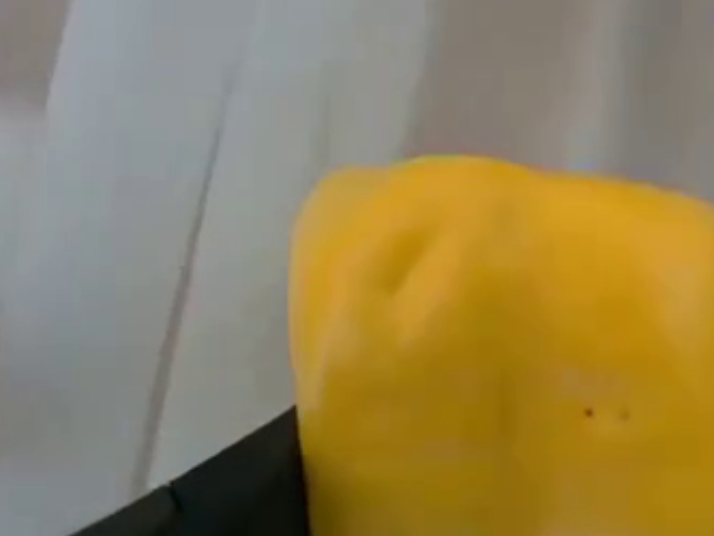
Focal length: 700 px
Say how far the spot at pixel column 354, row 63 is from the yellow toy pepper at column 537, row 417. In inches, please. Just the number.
4.5
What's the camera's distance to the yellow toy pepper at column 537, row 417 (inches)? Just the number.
3.0
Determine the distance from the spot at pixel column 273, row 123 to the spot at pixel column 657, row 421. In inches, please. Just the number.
4.8
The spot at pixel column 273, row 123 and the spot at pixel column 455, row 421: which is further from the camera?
spot at pixel column 273, row 123
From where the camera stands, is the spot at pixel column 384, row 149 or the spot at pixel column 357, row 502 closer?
spot at pixel column 357, row 502
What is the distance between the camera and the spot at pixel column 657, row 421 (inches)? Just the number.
2.9
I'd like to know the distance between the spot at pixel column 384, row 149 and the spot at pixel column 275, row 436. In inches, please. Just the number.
3.6
